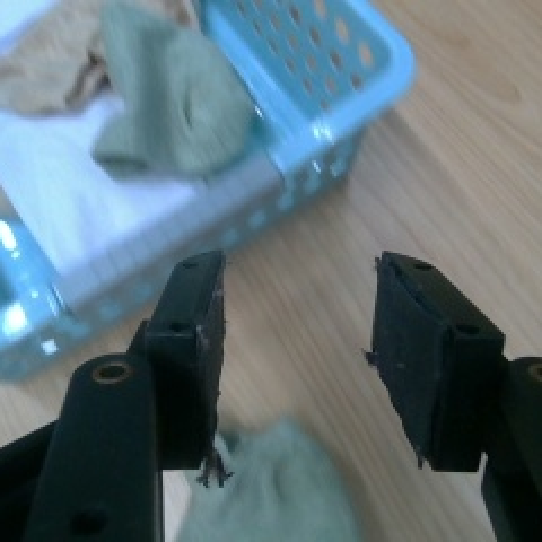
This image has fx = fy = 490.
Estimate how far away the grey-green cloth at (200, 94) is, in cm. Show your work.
True span ≈ 5.9 cm
Endpoints: (115, 89), (248, 97)
Span in the image = √((248 - 115)² + (97 - 89)²) = 133 px
Distance from the camera = focal length · true span / span in the image = 490 · 5.9 / 133 = 21.7 cm
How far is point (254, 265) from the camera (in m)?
0.235
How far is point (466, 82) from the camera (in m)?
0.263
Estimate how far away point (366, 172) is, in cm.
24.8
